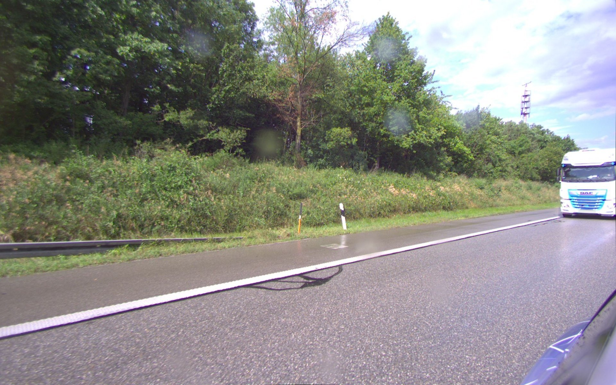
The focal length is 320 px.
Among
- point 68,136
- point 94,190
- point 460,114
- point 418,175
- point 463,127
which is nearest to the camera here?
point 94,190

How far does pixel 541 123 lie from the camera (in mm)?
76339

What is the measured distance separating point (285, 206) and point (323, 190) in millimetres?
3115

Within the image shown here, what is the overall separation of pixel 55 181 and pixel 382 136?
26.5 m

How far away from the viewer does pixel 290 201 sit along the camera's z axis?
14.4 meters

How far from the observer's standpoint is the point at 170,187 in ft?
38.0

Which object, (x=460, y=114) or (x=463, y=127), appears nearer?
(x=463, y=127)

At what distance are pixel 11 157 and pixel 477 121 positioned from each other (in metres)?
49.5

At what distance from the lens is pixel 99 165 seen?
35.8ft

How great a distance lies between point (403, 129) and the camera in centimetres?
2817

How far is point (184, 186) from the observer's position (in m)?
11.4

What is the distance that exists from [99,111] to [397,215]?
15.3 meters

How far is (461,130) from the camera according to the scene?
3818 centimetres

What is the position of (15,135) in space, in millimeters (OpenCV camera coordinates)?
(-10994, -1940, 12152)

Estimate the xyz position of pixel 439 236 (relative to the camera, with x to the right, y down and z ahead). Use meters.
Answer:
(4.32, 1.48, 10.18)

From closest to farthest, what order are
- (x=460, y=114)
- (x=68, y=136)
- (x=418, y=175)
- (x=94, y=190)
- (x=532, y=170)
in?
(x=94, y=190) → (x=68, y=136) → (x=418, y=175) → (x=460, y=114) → (x=532, y=170)

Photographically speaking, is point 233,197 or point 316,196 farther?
point 316,196

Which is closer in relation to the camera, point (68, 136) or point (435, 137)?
point (68, 136)

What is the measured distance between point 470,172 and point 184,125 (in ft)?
110

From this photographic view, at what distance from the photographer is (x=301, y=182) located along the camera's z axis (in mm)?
16691

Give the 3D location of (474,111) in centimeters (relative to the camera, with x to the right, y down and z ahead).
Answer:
(2366, -1030, 4414)

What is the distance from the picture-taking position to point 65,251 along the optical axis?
21.1 feet

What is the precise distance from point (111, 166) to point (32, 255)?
531 centimetres
